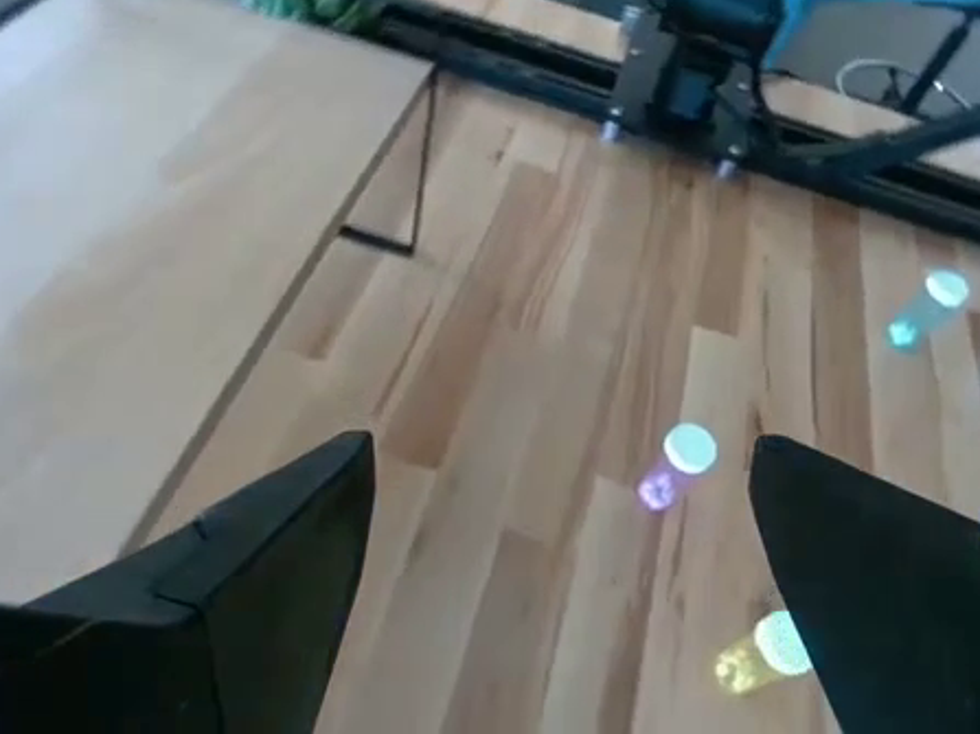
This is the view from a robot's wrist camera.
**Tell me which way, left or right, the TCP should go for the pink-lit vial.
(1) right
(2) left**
(1) right

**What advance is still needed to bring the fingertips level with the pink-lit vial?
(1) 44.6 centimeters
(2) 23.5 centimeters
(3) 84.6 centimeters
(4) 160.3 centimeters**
(2) 23.5 centimeters

